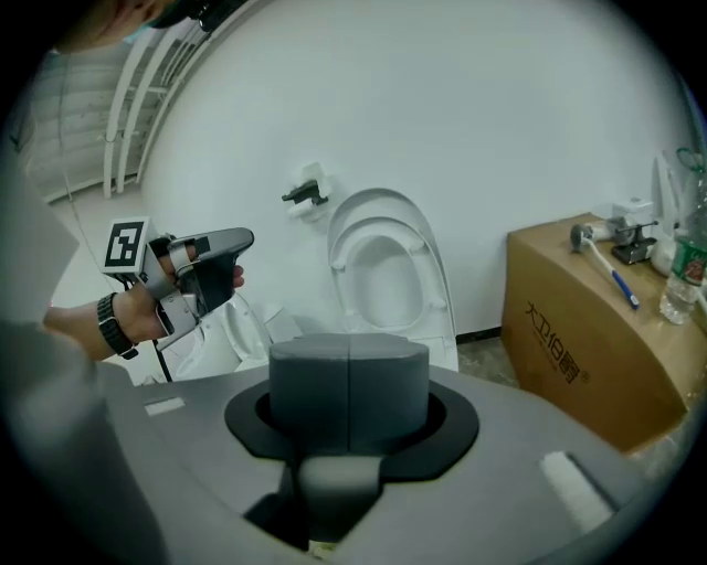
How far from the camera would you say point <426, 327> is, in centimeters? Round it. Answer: The camera is 51 cm from point <426, 327>.
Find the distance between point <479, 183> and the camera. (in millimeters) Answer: I'd say 508 mm.
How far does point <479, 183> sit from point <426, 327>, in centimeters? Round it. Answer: Just about 59 cm.
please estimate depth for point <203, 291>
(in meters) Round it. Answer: I'd say 0.18 m.
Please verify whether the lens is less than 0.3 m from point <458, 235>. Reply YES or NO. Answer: NO
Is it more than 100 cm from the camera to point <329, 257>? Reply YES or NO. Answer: NO
